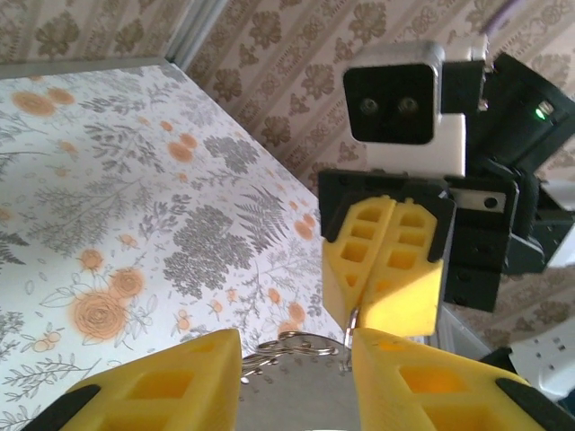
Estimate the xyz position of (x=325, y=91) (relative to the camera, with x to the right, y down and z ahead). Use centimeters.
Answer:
(7.0, -24.8, 69.3)

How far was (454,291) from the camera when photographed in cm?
18.6

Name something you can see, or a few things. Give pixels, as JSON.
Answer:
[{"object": "rings", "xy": [301, 341]}]

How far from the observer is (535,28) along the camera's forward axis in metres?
0.562

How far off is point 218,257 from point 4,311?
0.218 m

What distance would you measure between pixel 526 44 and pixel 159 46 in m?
0.658

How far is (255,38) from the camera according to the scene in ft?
2.257

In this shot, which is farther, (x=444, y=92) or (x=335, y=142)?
(x=335, y=142)

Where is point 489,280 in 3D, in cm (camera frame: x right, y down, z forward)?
(10.1, 3.3, 17.6)

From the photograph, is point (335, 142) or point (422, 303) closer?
point (422, 303)

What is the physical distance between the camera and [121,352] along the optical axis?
29.4cm

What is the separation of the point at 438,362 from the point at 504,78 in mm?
207

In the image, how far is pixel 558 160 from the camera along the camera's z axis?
0.632 meters

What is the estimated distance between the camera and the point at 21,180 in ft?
1.084

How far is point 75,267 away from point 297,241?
33.5cm

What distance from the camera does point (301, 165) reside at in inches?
30.41

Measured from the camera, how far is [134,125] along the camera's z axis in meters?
0.492

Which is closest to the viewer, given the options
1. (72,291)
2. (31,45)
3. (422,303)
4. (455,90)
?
(422,303)
